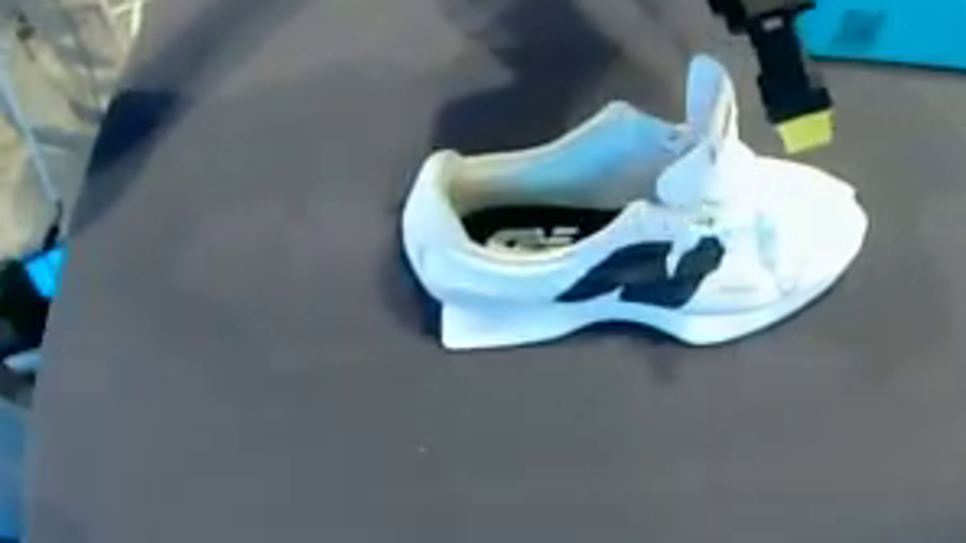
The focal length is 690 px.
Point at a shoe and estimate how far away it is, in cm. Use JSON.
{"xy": [642, 219], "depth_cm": 35.0}
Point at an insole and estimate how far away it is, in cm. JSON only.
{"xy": [528, 232], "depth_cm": 40.9}
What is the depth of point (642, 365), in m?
0.422
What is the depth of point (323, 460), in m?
0.393
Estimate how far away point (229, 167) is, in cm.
47.4
